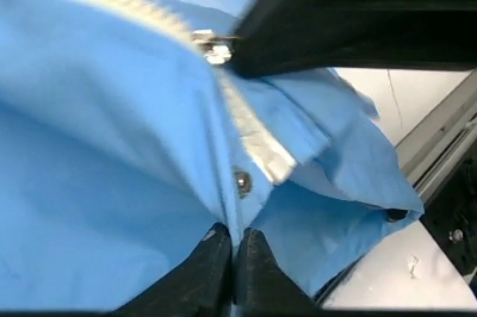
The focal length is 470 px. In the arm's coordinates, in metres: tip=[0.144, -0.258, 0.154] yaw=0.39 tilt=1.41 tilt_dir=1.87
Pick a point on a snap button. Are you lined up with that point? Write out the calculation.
Snap button: at (243, 181)
Spot straight below the gripper: (127, 311)
Gap right in the picture: about -0.005 m, after correcting for the viewing angle (in raw pixels, the point is right of the landing spot)
Gap up in the picture: about 0.013 m
Picture right, in the arm's axes = (cos(yaw), sin(yaw)) = (cos(0.39), sin(0.39)) = (0.925, 0.380)
Picture up, in the arm's axes = (-sin(yaw), cos(yaw)) = (-0.380, 0.925)
Move = gap right * picture right + gap up * picture up = -0.005 * (0.925, 0.380) + 0.013 * (-0.380, 0.925) = (-0.010, 0.010) m
Target = tip + move = (0.144, -0.258) + (-0.010, 0.010) = (0.134, -0.248) m
Distance to move = sqrt((-0.010)^2 + 0.010^2) = 0.014 m
Lined up (within 0.02 m)? 0.014 < 0.02, so yes
